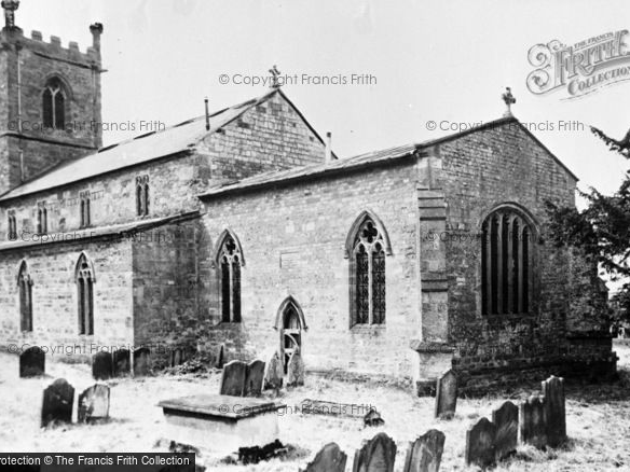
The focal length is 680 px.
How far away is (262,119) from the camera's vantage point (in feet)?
79.4

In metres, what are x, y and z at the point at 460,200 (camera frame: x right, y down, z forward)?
(3.60, -0.87, 16.89)

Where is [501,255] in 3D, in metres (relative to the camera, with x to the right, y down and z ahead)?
(4.93, 0.53, 18.05)

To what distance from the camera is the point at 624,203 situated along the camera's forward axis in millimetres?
16364

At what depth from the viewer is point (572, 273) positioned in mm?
19899

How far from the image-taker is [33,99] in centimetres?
3418

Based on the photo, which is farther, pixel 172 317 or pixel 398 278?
pixel 172 317

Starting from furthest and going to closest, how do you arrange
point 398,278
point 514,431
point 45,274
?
point 45,274 → point 398,278 → point 514,431

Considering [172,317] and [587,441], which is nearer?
[587,441]

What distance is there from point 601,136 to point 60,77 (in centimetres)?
2809

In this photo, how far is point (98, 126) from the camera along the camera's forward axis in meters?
36.8

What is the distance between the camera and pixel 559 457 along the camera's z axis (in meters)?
10.7

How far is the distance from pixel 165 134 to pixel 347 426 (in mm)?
18739

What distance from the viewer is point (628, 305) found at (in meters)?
15.6

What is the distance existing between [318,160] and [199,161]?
5.46m

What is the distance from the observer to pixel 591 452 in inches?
434

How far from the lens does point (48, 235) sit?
28.1m

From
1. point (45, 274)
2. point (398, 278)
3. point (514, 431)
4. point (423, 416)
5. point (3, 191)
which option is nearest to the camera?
point (514, 431)

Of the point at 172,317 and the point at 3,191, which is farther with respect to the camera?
the point at 3,191

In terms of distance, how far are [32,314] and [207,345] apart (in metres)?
7.96

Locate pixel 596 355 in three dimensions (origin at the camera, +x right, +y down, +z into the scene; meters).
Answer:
(7.89, 3.35, 19.19)

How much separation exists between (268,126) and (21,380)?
1180cm

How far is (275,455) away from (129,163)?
16.8 meters
